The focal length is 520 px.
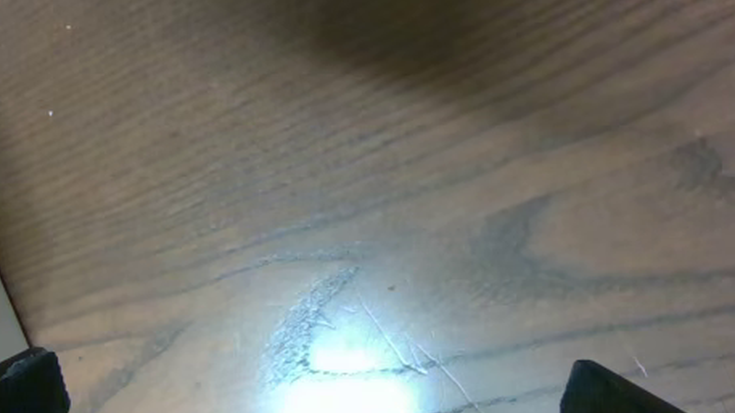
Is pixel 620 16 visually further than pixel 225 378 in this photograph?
No

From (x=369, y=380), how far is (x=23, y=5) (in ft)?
0.722

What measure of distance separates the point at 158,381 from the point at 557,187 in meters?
0.189

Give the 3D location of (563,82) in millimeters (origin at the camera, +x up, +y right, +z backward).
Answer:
(46, 71, -201)

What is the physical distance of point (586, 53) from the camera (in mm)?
199

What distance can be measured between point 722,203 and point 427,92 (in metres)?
0.113

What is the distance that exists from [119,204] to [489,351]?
16.8 cm

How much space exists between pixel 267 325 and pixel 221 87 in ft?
0.336

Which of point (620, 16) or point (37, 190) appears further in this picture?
point (37, 190)

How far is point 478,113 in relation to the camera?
0.204 m

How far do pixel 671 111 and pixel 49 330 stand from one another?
275 mm

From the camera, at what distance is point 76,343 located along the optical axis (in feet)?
0.751

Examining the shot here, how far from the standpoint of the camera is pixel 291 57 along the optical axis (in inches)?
8.10

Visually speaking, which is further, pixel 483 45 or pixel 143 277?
pixel 143 277

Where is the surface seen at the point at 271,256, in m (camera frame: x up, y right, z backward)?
(-0.021, -0.041, -0.217)

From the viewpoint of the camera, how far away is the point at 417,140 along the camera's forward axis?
20.7 cm

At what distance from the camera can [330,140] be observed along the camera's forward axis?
209 millimetres

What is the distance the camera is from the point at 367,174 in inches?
8.26

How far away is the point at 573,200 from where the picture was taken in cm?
20.6

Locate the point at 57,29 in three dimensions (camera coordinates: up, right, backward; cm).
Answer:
(7.7, -13.4, -21.0)

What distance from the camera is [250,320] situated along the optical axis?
0.221 meters
